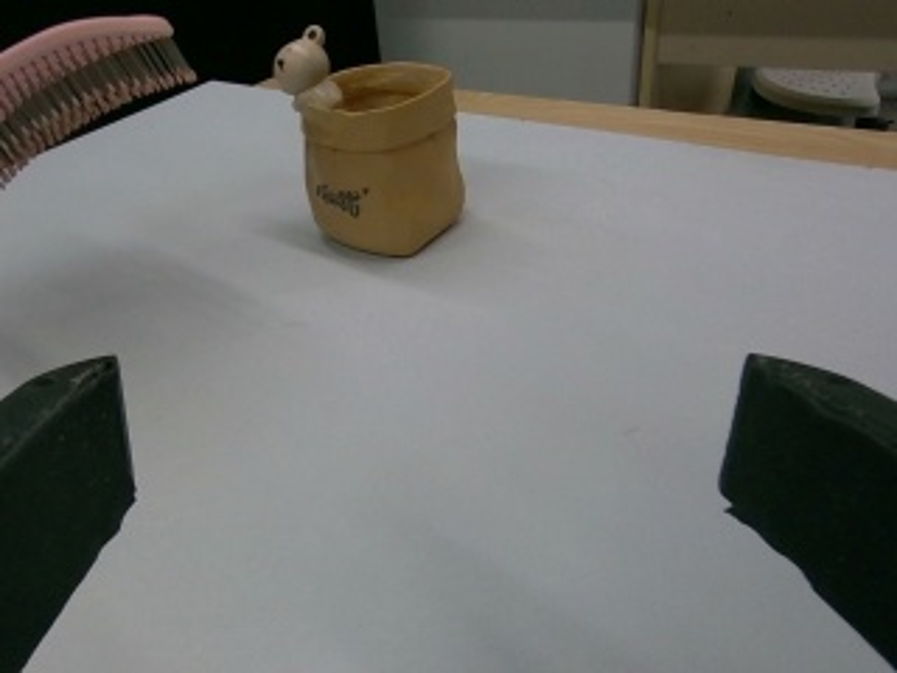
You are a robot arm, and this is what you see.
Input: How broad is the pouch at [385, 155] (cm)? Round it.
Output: 7 centimeters
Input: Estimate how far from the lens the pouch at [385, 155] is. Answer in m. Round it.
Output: 0.28 meters
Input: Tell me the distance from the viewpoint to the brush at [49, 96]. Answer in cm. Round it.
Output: 25 centimeters
